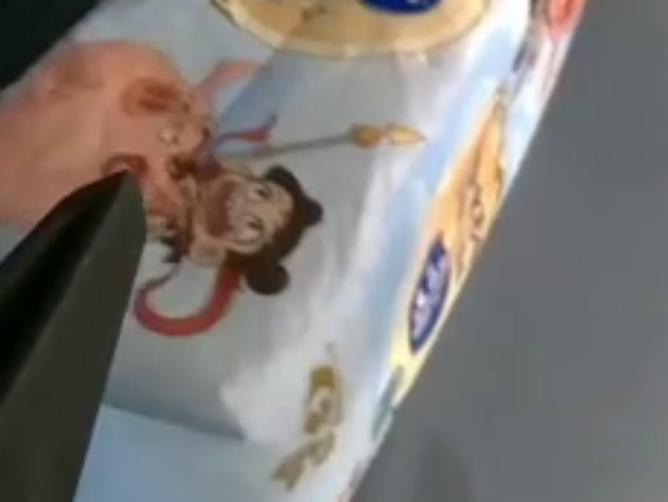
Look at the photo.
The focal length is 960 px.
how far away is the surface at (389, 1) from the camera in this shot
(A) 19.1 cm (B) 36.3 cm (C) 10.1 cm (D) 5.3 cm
A

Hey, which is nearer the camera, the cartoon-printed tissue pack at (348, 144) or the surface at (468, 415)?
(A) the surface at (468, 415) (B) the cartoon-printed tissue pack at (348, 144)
B

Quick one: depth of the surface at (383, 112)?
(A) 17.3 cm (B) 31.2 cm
A

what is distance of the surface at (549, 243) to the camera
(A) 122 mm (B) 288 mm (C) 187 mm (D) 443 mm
B

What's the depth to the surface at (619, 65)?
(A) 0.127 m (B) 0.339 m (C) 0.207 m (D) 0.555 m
B

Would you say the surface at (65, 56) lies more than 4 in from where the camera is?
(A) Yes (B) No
A

